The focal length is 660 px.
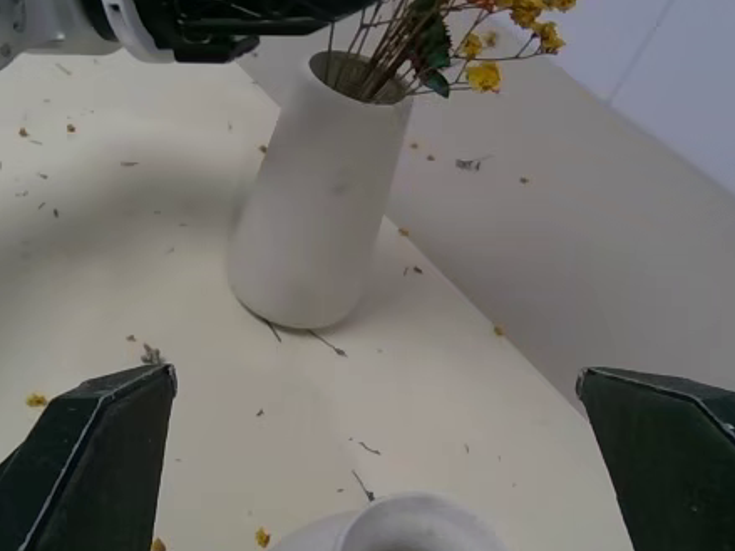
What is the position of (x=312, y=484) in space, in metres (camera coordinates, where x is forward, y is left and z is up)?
(0.307, 0.026, -0.098)

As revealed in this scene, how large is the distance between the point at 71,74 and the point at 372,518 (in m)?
0.445

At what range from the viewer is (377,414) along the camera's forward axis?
1.153ft

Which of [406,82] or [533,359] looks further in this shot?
[533,359]

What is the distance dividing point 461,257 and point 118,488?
414 millimetres

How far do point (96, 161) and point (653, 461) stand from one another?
0.411 m

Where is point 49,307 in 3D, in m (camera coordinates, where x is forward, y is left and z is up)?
(0.331, 0.162, -0.016)

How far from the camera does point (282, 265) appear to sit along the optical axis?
34.5cm

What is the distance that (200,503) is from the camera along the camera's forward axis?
0.282 m

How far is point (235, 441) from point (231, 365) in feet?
0.150

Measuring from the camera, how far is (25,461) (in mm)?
64

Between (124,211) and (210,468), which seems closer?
(210,468)

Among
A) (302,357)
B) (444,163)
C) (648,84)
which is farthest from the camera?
(648,84)

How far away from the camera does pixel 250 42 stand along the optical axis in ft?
0.989

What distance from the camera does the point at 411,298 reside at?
42.7cm

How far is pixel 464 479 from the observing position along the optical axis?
33.9cm

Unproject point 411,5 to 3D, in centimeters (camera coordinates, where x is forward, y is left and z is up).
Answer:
(28.4, -1.8, 11.1)

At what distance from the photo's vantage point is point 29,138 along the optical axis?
1.376ft

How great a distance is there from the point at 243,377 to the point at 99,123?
229mm

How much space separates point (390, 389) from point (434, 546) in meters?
0.205

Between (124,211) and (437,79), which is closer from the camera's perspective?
(437,79)

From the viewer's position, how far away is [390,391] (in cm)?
36.5

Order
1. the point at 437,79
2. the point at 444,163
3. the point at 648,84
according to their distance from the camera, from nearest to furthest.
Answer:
the point at 437,79 → the point at 444,163 → the point at 648,84
